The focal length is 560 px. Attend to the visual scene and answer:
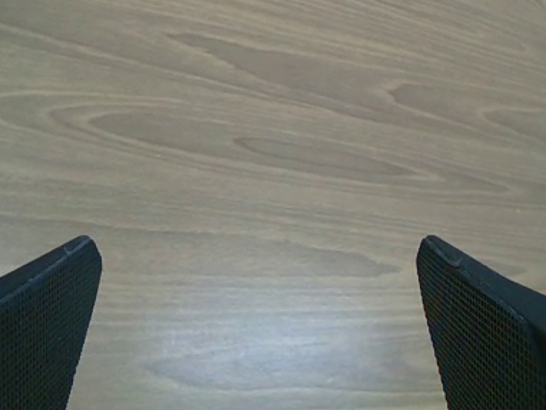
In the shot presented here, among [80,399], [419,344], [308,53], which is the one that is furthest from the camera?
[308,53]

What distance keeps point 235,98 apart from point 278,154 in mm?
50

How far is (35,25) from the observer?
346mm

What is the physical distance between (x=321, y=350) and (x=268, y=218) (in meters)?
0.092

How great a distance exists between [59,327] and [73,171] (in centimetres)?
22.1

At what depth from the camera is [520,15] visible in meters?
0.595

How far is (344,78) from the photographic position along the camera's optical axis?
1.475 feet

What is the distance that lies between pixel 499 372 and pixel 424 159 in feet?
1.247

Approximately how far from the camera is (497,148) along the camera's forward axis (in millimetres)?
507

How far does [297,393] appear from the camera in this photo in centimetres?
34.9

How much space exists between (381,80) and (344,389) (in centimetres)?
24.9

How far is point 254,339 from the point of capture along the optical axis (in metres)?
0.347

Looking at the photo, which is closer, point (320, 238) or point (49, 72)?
point (49, 72)

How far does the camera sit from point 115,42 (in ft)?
1.205

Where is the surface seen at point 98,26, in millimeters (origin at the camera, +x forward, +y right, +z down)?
(366, -115, -118)

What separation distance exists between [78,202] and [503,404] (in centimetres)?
27.7

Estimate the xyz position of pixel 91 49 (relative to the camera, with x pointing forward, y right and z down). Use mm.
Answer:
(358, -117, -100)

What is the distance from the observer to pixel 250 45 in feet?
1.367

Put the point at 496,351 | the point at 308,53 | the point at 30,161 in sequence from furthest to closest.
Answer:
the point at 308,53, the point at 30,161, the point at 496,351

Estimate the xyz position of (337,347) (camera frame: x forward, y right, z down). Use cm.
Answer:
(37.1, 4.2, 9.3)

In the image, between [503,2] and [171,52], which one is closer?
[171,52]

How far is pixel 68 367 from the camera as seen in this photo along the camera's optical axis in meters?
0.130

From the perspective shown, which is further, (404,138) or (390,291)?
(404,138)
